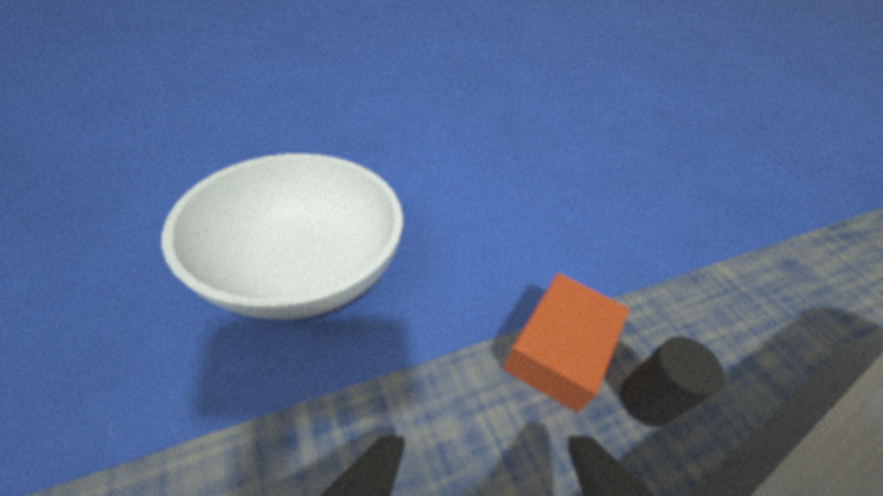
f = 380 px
- With depth held fixed, what translation aligns the gripper with the bowl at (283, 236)? Measure in m. Use a full sentence.
- Along its own axes, the gripper should go toward the bowl by 0.093 meters left and 0.057 meters up.
- Along the approach axis only, how far from the fingertips to the cap? Measure in m. Use a full sentence.
- The forward distance from the fingertips along the tool axis to the cap is 0.012 meters.
- Hey, is the hand aimed at the block to within about 0.02 meters? Write 1 for yes and 0 for no.
- 0
- Need depth of the bowl from the camera. Measure in m. Use a full sentence.
- The bowl is at a depth of 0.173 meters.
- Should the jaws be shifted right to match up with the cap? Write 1 for yes and 0 for no.
- 1
- Relative to the gripper's current aim, how far over and up or down is the surface at (151, 204)? Measure in m. Use a full sentence.
- Aligning the claw with the surface at (151, 204) in the gripper's own frame takes 0.160 meters left and 0.071 meters up.
- Which way is the surface at (680, 459) from the gripper, left or right? Use a full sentence.
- To bring the tool in line with the surface at (680, 459), nudge it right.
- 0.01 meters forward along the gripper axis — would that still leave it short of the surface at (680, 459)? Write 1 for yes and 0 for no.
- 1
